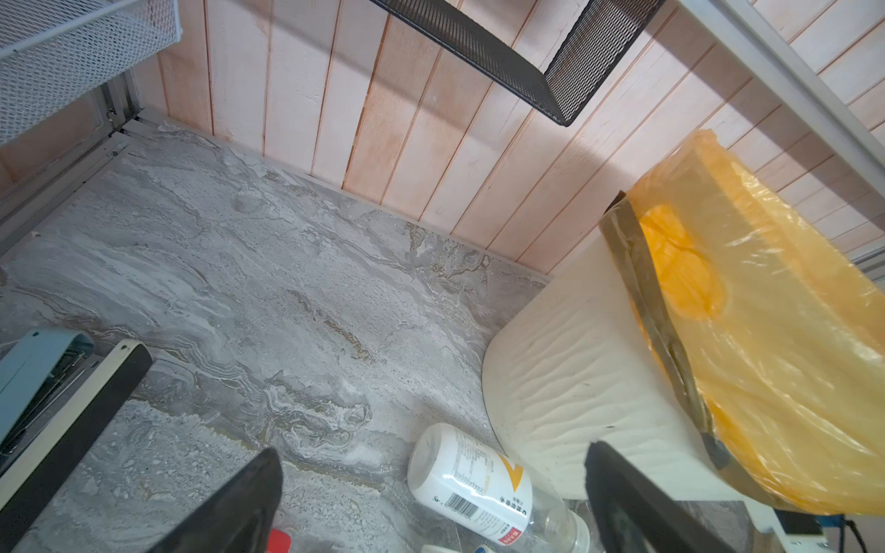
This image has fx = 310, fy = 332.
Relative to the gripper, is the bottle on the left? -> No.
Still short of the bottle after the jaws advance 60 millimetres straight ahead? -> Yes.
